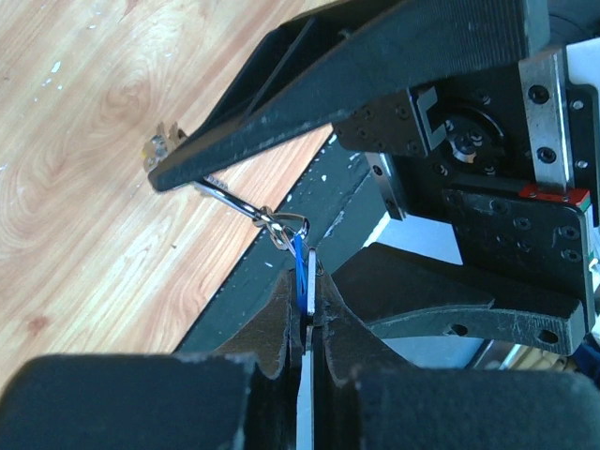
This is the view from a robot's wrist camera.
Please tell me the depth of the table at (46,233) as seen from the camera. About 312 mm
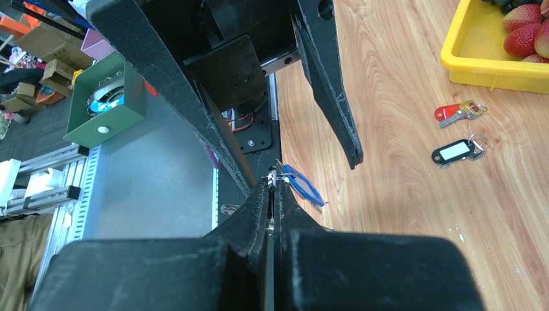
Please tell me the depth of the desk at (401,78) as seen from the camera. About 412 mm
